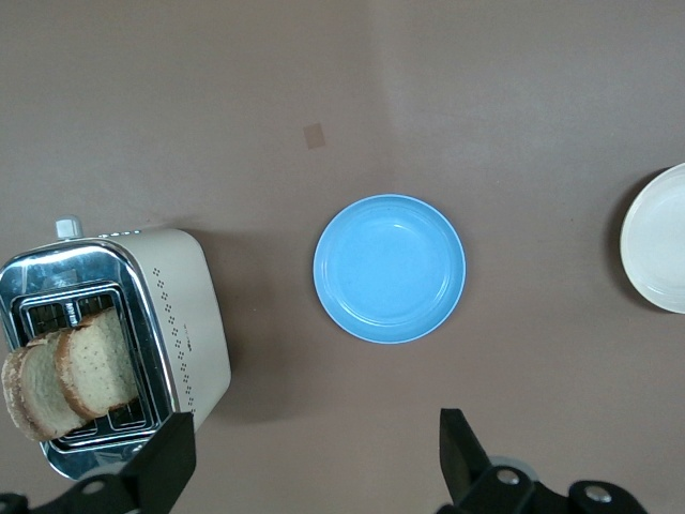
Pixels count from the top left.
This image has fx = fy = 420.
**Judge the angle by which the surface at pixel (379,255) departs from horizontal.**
~1°.

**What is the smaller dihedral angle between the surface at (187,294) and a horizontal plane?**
~90°.

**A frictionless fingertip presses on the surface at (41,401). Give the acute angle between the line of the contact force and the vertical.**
~81°.

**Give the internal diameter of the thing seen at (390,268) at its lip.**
~185 mm.

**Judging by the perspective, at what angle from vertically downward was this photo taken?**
~8°.

